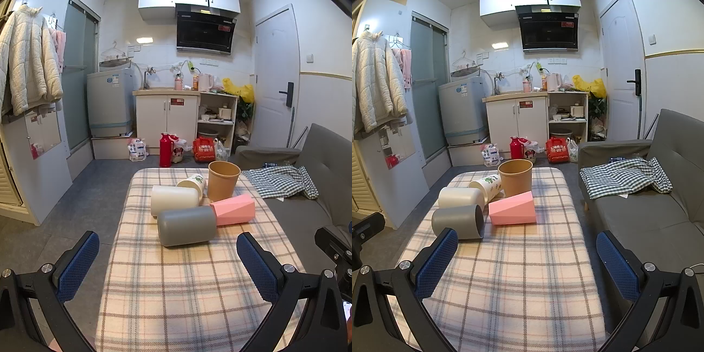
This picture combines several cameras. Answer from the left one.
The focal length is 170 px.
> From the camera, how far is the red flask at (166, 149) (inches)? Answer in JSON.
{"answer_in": 65.9}
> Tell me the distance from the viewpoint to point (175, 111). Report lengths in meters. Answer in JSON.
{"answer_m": 1.802}
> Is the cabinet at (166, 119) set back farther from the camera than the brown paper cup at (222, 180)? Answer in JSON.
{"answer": true}
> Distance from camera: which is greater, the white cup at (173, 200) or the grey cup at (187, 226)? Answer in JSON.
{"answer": "white cup"}
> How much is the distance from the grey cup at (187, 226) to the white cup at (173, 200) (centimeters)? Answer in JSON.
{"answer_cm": 7.7}
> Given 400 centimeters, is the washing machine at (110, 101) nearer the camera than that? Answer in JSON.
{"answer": true}
